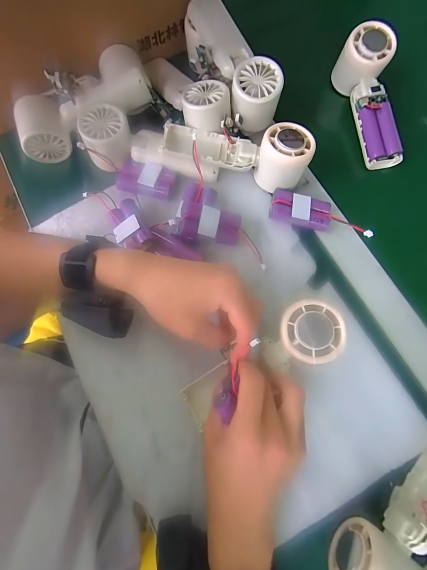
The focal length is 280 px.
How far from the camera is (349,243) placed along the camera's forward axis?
0.328 meters

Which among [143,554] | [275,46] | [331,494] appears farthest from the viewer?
[275,46]

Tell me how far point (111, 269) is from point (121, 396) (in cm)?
13.8

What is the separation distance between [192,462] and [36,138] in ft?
1.284

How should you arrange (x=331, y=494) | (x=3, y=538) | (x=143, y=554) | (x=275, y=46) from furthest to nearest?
1. (x=275, y=46)
2. (x=143, y=554)
3. (x=331, y=494)
4. (x=3, y=538)

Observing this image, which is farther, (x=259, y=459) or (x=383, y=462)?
(x=383, y=462)

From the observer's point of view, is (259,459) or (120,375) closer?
(259,459)

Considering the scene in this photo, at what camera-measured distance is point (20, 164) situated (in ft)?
1.321

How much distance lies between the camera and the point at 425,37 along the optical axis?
0.543 meters

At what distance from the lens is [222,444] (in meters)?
0.213

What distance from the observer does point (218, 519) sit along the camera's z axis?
209mm

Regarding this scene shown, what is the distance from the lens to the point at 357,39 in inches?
12.94

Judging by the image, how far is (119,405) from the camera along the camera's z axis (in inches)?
11.18

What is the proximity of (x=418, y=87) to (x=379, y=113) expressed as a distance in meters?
0.402

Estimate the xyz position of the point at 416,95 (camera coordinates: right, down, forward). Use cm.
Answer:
(43.2, -40.5, 59.5)

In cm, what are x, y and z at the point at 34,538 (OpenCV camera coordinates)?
(-12.2, 17.2, 19.0)

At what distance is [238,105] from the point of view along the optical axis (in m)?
0.308

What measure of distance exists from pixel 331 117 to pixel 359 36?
0.091 metres

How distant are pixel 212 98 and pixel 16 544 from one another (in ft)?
1.360

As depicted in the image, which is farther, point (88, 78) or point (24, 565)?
point (88, 78)

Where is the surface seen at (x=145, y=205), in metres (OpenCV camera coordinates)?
(-0.082, -0.095, 0.330)

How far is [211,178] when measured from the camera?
326mm

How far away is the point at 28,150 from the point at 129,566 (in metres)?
0.467
